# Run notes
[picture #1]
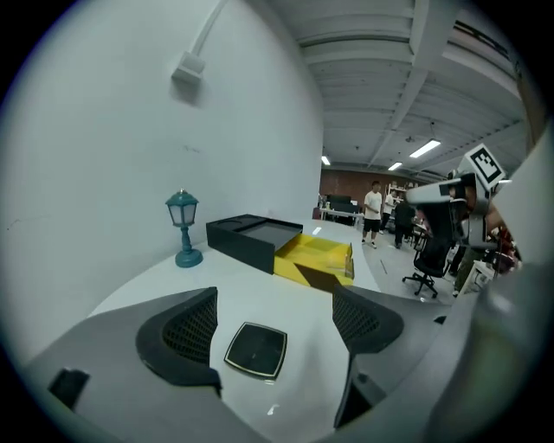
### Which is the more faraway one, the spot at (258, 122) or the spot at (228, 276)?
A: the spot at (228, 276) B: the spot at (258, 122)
B

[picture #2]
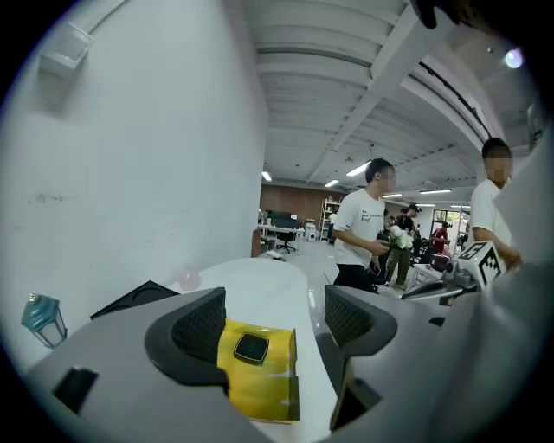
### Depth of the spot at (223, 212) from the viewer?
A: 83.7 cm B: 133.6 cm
A

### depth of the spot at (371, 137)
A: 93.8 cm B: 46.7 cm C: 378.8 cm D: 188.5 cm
D

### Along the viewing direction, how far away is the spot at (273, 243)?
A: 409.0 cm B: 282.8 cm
A

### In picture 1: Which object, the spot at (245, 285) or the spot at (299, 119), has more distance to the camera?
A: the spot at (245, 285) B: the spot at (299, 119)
B

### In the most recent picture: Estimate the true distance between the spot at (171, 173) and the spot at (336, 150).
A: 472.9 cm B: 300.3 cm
B

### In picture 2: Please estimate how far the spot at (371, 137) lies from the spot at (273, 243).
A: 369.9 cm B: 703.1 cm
A

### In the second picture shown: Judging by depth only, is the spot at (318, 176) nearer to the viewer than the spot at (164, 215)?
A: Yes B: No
B

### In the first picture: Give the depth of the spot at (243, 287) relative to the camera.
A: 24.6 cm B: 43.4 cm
A

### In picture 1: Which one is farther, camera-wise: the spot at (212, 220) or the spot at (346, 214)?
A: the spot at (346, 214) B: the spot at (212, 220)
A

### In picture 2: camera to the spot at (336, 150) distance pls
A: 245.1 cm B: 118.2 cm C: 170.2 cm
A

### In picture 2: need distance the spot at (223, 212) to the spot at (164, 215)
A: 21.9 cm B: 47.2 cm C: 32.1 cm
B

